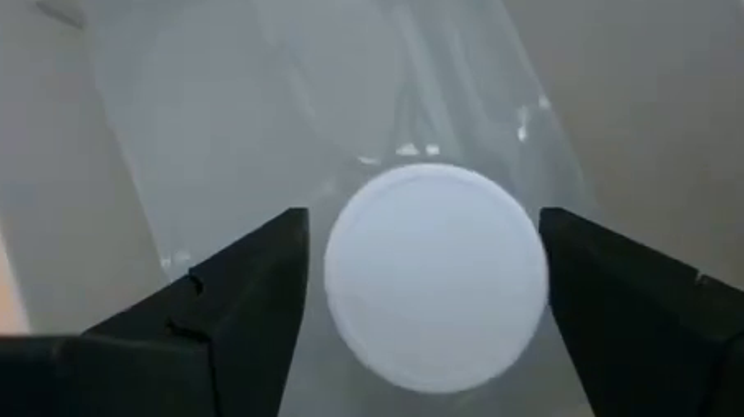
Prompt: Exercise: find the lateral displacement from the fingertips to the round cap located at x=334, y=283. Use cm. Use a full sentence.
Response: The sideways correction needed to align the end effector with the round cap located at x=334, y=283 is 1.6 cm to the left.

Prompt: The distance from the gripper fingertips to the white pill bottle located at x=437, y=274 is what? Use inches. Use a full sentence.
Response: Right now, the white pill bottle located at x=437, y=274 is 1.0 in from the gripper tips.

